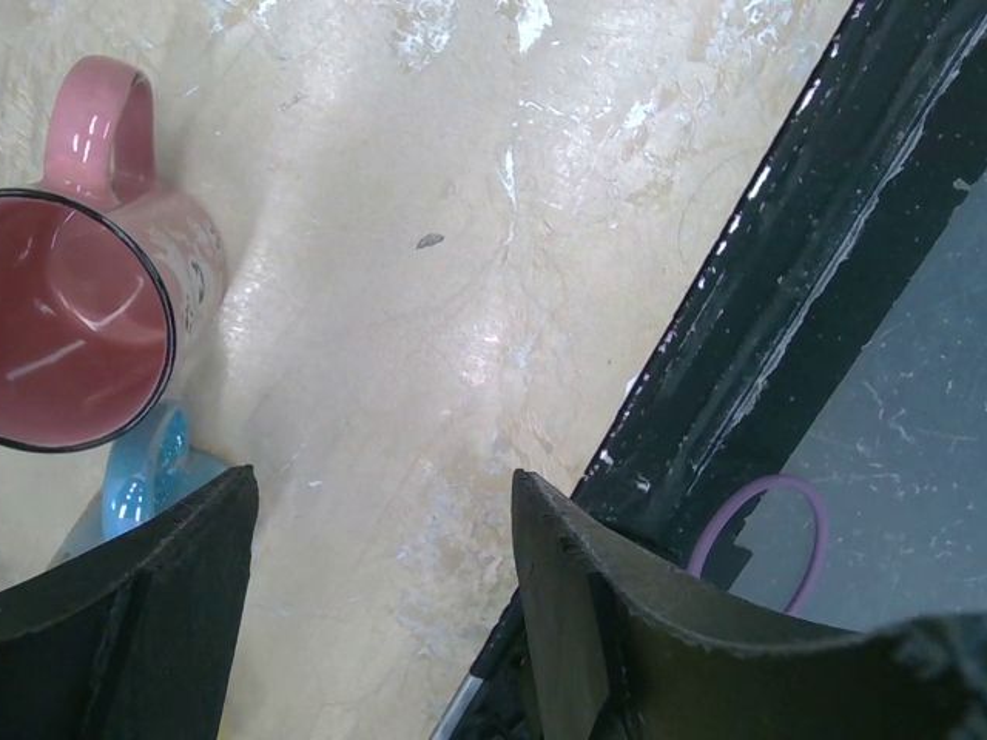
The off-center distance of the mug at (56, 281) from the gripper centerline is 0.16 m left.
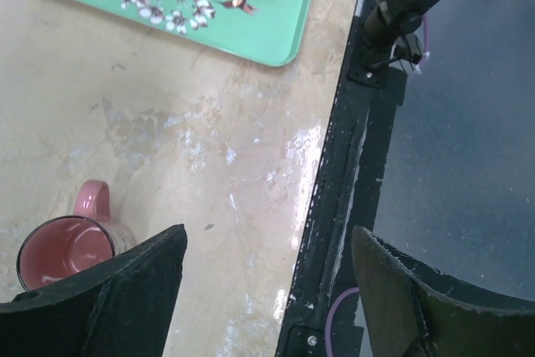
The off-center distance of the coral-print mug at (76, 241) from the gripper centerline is 0.26 m left.
